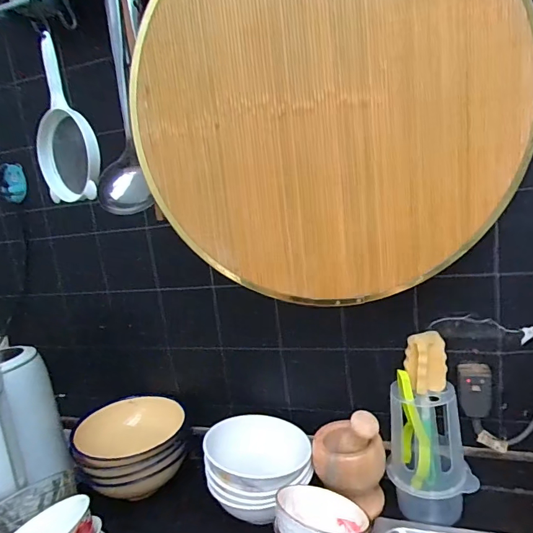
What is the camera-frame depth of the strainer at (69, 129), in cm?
58.1
